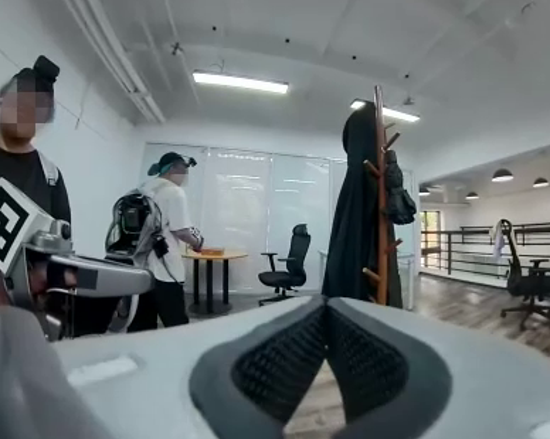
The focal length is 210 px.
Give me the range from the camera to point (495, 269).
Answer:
2.742 meters
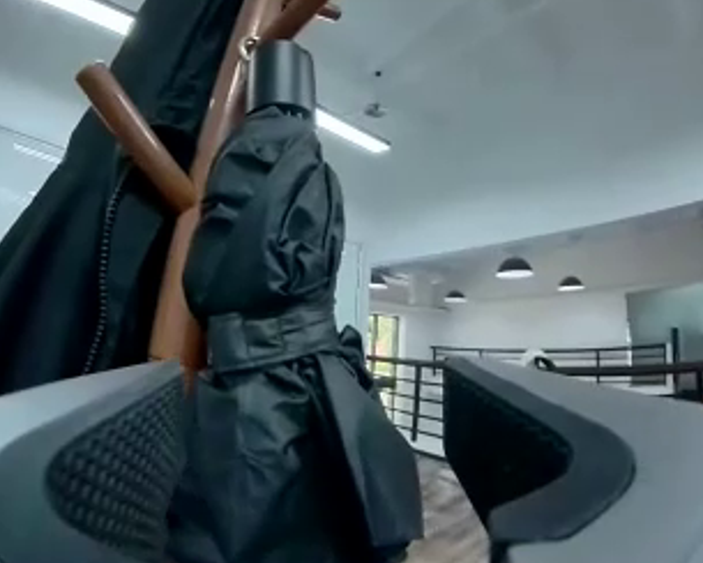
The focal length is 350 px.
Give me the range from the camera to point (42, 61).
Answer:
1.968 meters
